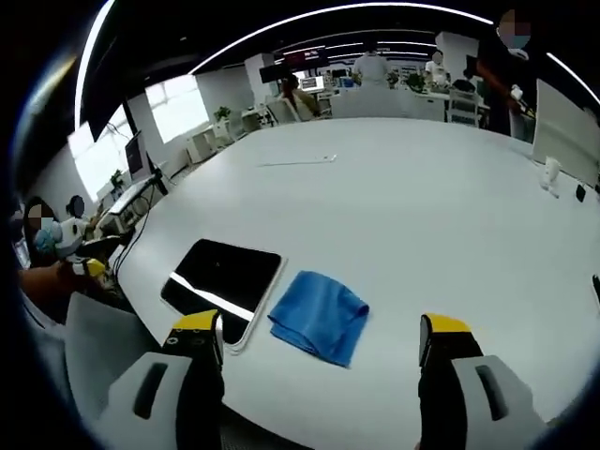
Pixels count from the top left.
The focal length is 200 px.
- depth gap the point at <241, 127> vs the point at <462, 308>: 311.2 cm
- Euclidean distance the point at <302, 157> to the point at <241, 127>: 344.7 cm
- distance from the point at <462, 308> to the point at <364, 296>: 13.4 cm
- depth to the point at <291, 335>: 19.9 cm
- the point at <382, 274> z-depth: 24.4 cm
